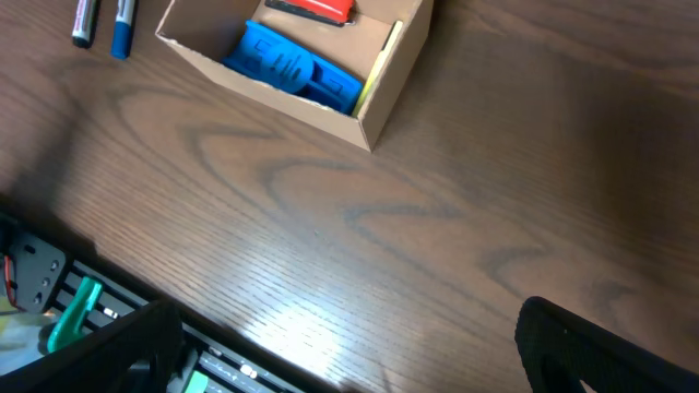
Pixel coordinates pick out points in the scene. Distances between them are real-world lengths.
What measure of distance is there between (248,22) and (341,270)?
26.5cm

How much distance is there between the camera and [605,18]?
0.33 metres

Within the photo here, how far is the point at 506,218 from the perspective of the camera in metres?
0.33

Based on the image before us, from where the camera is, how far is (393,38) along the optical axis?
34.6 centimetres

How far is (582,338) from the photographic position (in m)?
0.07

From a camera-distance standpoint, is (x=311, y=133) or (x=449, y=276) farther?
(x=311, y=133)

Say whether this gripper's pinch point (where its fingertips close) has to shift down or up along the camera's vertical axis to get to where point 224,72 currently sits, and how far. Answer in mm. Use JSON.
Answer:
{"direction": "up", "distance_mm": 140}

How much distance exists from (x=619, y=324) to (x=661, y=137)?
0.564 ft

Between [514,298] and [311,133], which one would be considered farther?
[311,133]

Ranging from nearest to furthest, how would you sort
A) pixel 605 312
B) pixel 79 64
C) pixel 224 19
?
pixel 605 312 → pixel 224 19 → pixel 79 64

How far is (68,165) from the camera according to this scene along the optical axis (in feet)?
1.32

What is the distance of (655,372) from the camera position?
5.8cm

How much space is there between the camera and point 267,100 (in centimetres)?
34.2

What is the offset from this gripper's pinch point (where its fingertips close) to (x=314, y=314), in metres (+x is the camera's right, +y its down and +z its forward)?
(-0.031, 0.082, 0.249)

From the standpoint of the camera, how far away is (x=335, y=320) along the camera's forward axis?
13.40 inches

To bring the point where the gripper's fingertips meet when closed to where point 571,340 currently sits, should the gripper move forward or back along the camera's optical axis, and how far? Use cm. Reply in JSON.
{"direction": "back", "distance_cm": 2.3}

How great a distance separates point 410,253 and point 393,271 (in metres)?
0.02

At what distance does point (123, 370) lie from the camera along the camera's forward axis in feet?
0.24

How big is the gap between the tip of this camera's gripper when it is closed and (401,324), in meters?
0.26

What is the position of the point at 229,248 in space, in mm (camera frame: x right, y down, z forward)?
(-119, 55, 363)

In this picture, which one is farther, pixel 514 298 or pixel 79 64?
pixel 79 64

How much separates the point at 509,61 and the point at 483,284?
0.707 feet

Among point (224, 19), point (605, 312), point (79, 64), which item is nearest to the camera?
point (605, 312)

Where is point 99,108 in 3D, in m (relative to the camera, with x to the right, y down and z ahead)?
(-0.284, -0.100, 0.404)

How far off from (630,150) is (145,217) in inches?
19.06

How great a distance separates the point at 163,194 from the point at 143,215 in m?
0.03

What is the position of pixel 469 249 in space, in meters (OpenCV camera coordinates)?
(0.115, 0.051, 0.330)
